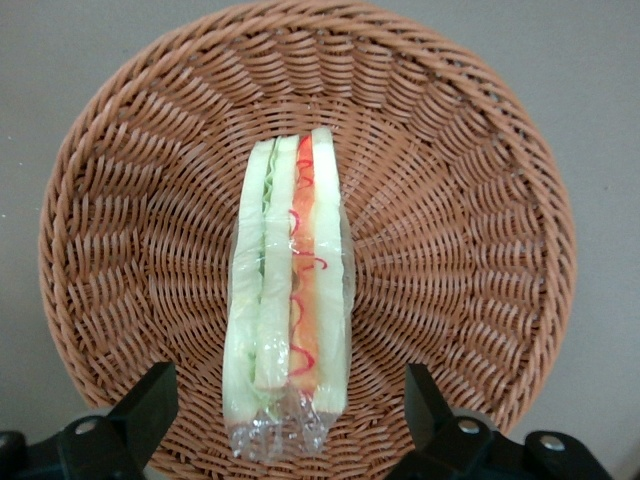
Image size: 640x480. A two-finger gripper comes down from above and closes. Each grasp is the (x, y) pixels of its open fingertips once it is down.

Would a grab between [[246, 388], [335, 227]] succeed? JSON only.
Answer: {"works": false, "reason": "finger_hits_object"}

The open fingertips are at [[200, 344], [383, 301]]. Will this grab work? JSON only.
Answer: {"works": true}

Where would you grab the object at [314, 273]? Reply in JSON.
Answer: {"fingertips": [[193, 310], [386, 313]]}

